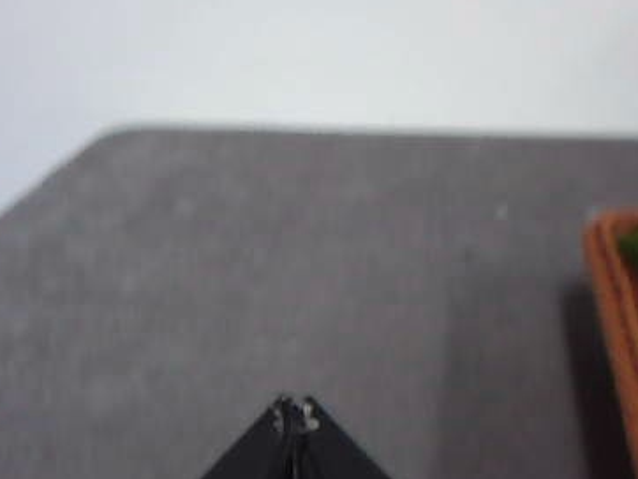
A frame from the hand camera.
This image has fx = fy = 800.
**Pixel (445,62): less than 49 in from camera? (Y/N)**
Y

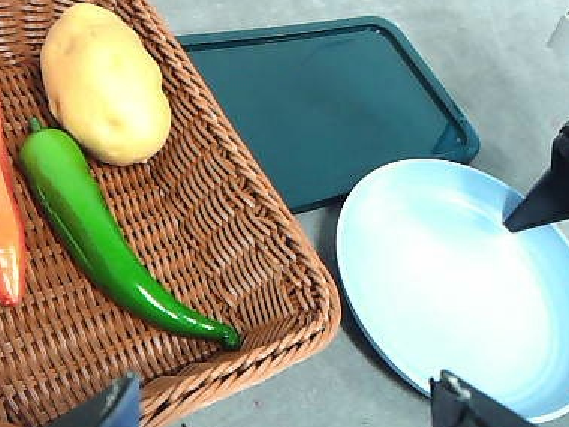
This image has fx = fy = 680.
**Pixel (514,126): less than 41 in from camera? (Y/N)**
Y

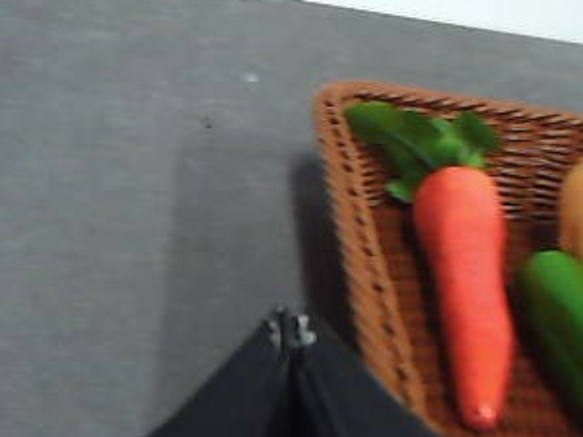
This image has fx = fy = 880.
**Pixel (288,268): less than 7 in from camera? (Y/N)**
N

